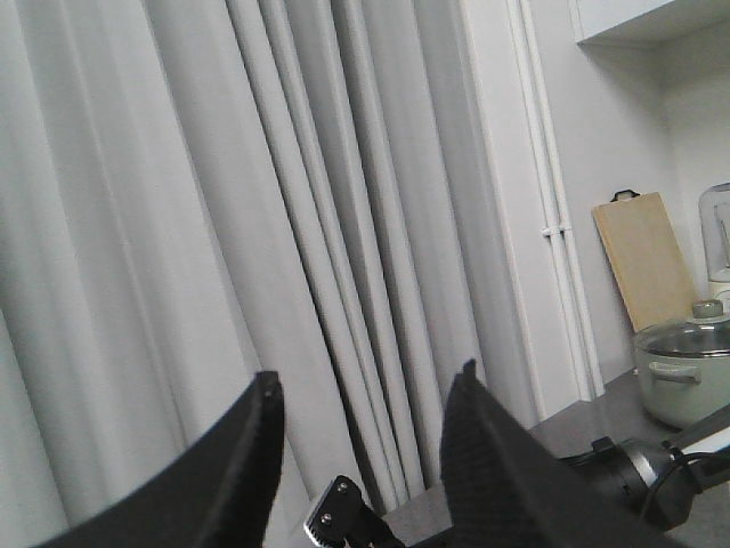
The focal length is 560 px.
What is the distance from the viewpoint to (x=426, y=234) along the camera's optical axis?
0.98m

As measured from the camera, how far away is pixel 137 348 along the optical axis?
0.67 metres

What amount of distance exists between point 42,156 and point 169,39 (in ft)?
0.78

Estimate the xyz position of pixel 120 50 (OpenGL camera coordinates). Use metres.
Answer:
(-0.301, 0.246, -0.697)

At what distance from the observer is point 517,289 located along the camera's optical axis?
1.10m

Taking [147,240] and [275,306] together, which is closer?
[147,240]

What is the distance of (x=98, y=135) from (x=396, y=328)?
0.53 meters

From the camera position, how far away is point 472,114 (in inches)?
42.48

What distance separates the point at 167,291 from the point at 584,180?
0.94m

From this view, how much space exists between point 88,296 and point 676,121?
1.43 meters

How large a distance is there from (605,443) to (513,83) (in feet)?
2.99

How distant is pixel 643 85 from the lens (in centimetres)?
141.4

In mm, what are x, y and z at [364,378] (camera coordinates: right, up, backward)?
(-2, -196, -868)

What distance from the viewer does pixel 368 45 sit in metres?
0.94

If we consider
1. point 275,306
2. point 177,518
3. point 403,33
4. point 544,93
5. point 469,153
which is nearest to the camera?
point 177,518

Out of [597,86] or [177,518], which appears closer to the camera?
[177,518]

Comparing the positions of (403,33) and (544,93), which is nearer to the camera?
(403,33)

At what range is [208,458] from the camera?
78mm

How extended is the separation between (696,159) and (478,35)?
723 mm

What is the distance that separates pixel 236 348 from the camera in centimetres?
72.5

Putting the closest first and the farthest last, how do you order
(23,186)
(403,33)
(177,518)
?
(177,518)
(23,186)
(403,33)

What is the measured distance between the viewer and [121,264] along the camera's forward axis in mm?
681

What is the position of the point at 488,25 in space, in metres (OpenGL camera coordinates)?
(0.244, 0.447, -1.123)
